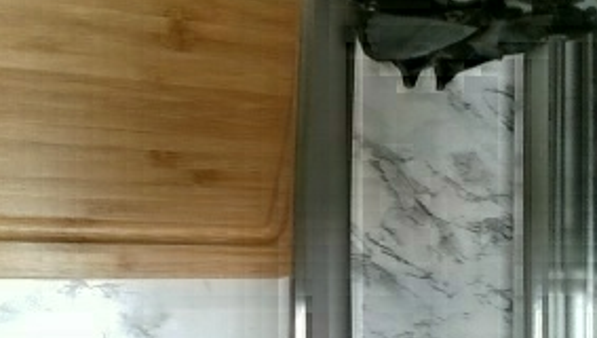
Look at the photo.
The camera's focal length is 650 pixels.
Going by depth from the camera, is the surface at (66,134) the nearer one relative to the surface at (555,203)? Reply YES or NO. YES
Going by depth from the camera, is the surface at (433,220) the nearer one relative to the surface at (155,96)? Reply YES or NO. NO
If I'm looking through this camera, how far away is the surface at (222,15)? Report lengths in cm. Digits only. 29.3
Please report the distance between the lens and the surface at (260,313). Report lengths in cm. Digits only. 30.0
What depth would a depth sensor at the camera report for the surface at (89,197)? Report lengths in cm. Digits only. 26.8
